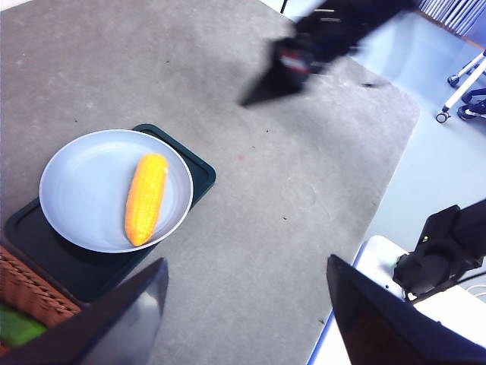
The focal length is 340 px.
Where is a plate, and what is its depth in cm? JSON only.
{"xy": [80, 185], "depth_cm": 50.4}
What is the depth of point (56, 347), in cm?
7.1
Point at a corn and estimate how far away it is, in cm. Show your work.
Pixel: (146, 198)
Edges: (135, 246), (154, 154)
Size in pixels = sqrt((154 - 135)**2 + (246 - 154)**2) = 94 px
Physical size ~ 13.9 cm
Distance = focal length * physical size / size in pixels = 340 * 13.9 / 94 = 50.3 cm
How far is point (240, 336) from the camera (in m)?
0.454
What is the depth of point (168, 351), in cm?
42.2
